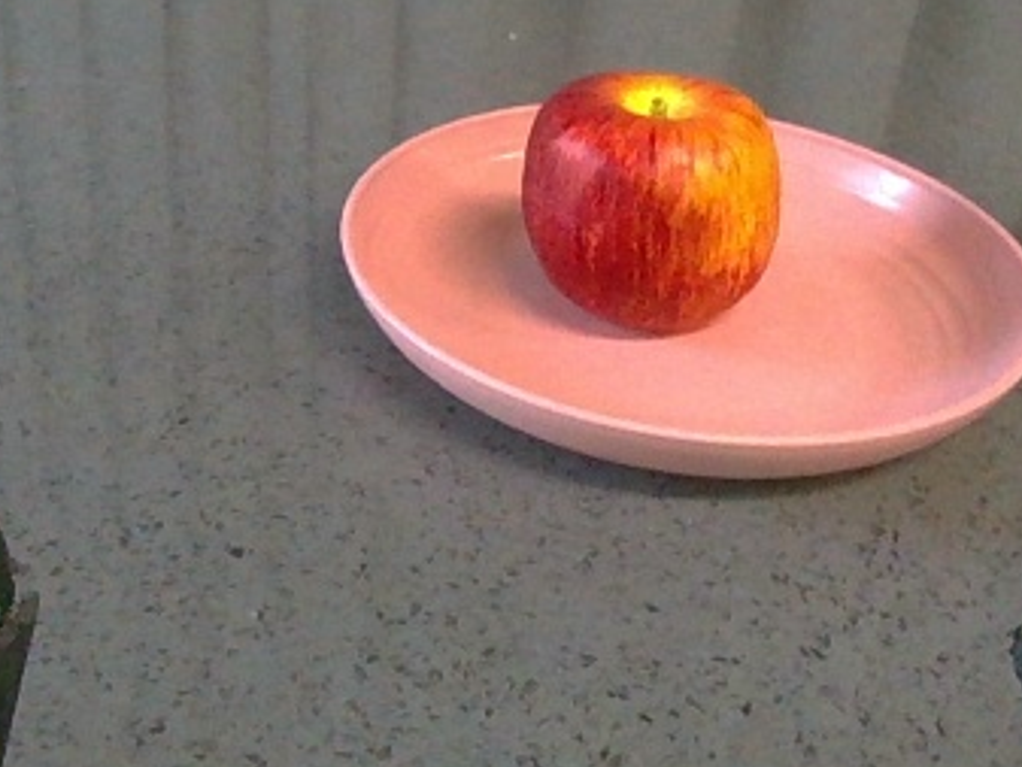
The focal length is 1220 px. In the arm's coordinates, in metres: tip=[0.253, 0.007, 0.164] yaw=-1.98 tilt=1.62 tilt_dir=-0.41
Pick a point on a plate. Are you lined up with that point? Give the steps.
Plate: at (890, 328)
Going straight down, the gripper lands: below the image
Offset right in the image ≈ 0.138 m
Offset up in the image ≈ 0.218 m
Image right, in the arm's axes = (cos(yaw), sin(yaw)) = (cos(-1.98), sin(-1.98)) = (-0.398, -0.917)
Image up, in the arm's axes = (-sin(yaw), cos(yaw)) = (0.917, -0.398)
Move = offset right * image right + offset up * image up = 0.138 * (-0.398, -0.917) + 0.218 * (0.917, -0.398) = (0.145, -0.213) m
Goal = tip + move = (0.253, 0.007) + (0.145, -0.213) = (0.398, -0.206) m
Length of the move = sqrt(0.145^2 + (-0.213)^2) = 0.258 m
Lined up (within 0.02 m)? 0.258 >= 0.02, so no
